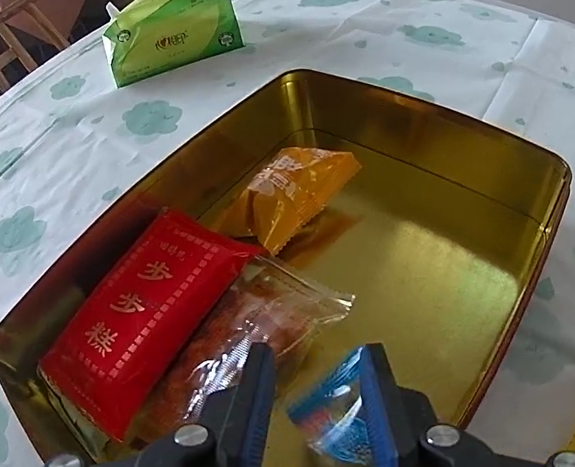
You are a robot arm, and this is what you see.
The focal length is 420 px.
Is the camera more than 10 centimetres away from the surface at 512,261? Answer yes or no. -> Yes
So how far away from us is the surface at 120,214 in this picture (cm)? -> 19.7 centimetres
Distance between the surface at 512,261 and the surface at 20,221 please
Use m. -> 0.338 metres
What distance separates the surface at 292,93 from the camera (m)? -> 0.253 metres
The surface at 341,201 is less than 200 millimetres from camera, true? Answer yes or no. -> No
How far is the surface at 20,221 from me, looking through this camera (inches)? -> 11.2 inches
